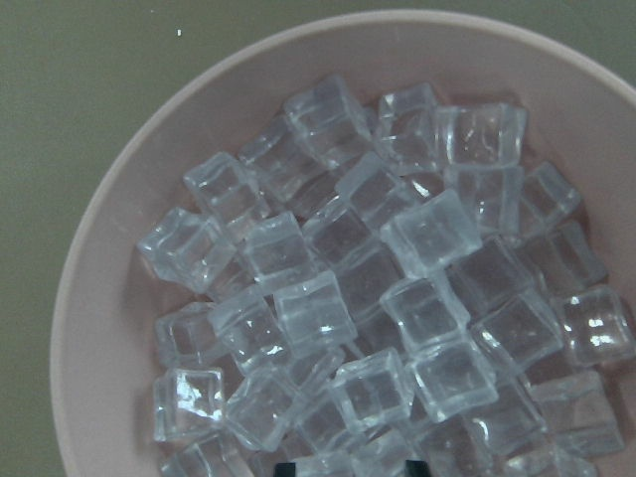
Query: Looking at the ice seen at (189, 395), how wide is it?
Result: 1.0 in
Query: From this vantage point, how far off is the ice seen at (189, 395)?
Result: 6.6 in
